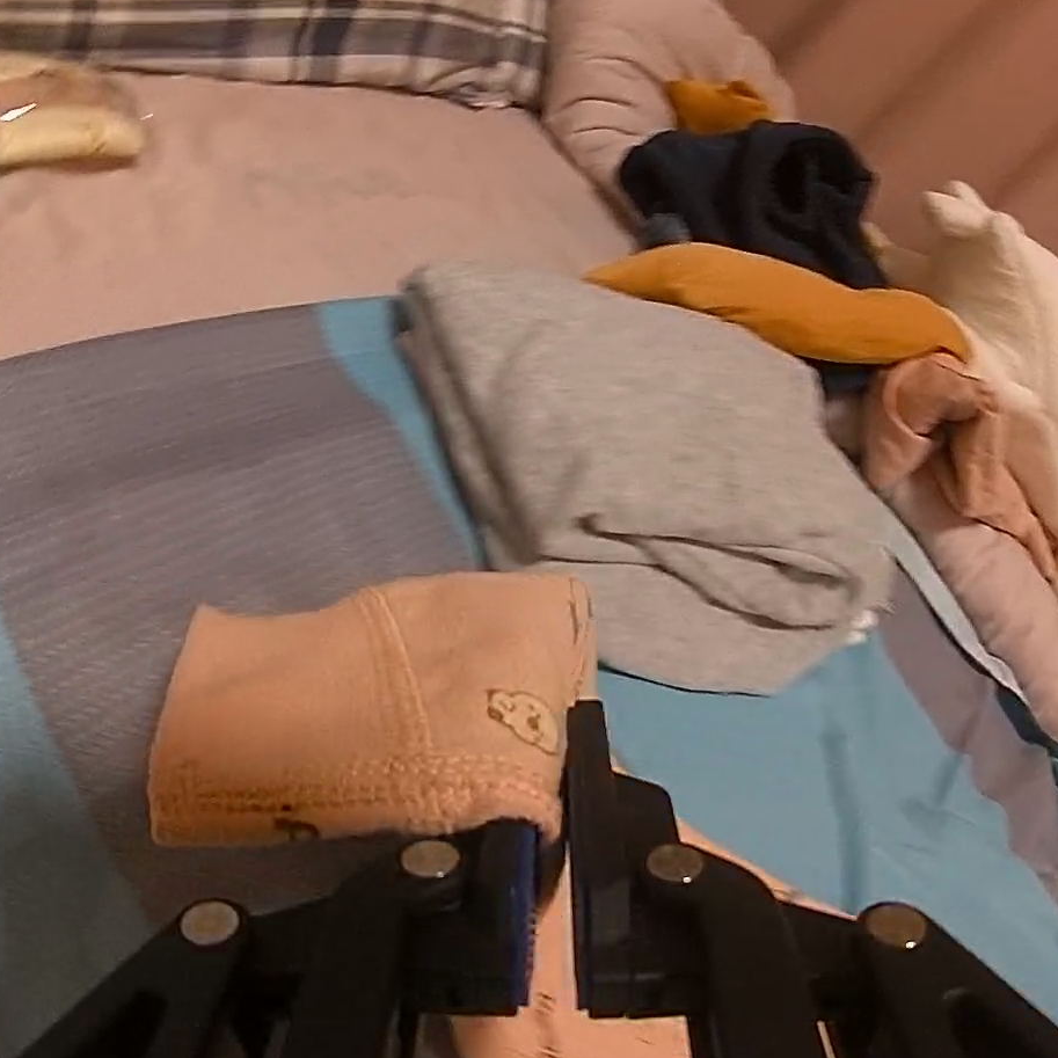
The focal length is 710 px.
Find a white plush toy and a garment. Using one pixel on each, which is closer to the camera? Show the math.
White plush toy: pixel (1046, 357), depth ~ 53.6 cm
Garment: pixel (648, 451), depth ~ 26.9 cm
Comparison: 26.9 < 53.6
Answer: garment
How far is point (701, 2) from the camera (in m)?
0.632
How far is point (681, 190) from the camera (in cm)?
52.3
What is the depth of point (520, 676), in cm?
12.1
